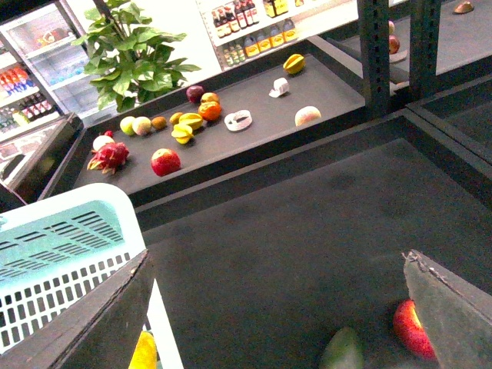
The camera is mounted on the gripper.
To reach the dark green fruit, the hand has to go right.
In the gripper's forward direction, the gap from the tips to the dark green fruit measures 6.9 inches.
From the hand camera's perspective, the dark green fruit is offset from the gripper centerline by 13.4 inches down.
